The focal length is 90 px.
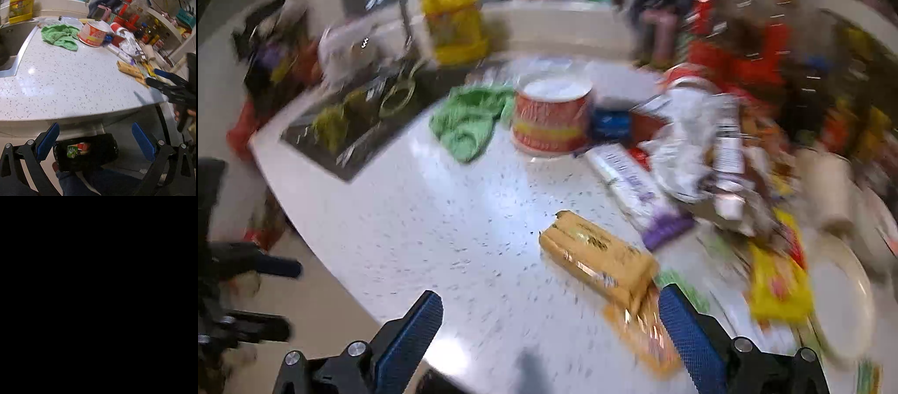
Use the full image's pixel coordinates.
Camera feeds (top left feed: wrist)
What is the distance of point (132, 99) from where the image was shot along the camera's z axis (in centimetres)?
23.1

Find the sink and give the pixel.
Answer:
(10, 42)

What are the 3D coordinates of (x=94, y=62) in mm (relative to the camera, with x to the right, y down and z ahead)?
(-9, -96, 239)

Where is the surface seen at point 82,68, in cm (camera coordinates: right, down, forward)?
(-3.5, -7.0, 21.1)

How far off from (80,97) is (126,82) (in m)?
0.148

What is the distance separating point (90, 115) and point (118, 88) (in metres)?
0.104

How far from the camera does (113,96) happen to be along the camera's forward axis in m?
0.207

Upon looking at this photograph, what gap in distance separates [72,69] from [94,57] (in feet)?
0.283

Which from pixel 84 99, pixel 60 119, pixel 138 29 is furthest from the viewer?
pixel 138 29

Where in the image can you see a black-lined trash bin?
(86,152)

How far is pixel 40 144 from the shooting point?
63mm

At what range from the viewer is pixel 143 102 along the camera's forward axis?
9.79 inches

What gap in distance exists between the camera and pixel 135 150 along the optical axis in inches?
21.08

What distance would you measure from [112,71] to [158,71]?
0.142 metres

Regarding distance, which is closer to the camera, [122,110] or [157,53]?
[122,110]

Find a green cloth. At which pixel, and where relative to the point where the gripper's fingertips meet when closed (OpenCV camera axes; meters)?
[61, 36], offset (-0.107, -0.220, 0.087)

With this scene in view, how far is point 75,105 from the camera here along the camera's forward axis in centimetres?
16.1

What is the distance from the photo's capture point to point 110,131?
2.691 feet

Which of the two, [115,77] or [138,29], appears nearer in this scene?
[115,77]

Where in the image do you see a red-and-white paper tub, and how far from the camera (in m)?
(94,34), 0.242 m

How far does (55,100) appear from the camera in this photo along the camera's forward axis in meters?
0.149
